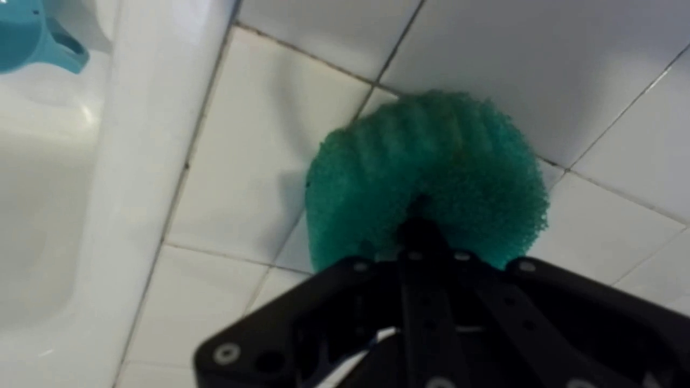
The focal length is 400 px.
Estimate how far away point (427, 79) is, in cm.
15.3
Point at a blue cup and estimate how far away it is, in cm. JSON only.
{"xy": [36, 41], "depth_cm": 25.4}
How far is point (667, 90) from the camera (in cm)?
17.0
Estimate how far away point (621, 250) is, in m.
0.239
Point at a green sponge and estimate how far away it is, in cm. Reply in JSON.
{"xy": [432, 160], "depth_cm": 13.8}
